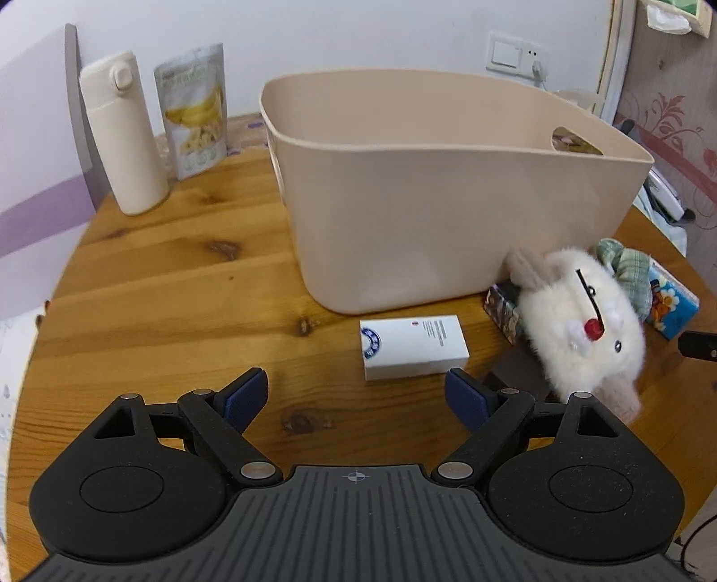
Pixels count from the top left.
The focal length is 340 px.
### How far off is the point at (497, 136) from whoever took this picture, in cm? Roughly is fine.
34 cm.

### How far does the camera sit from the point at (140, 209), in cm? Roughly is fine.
30 cm.

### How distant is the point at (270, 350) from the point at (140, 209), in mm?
247 mm.

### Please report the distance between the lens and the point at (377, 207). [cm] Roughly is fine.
14 cm.

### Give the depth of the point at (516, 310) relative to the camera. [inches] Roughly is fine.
7 in.

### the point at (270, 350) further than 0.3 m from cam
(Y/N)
N.

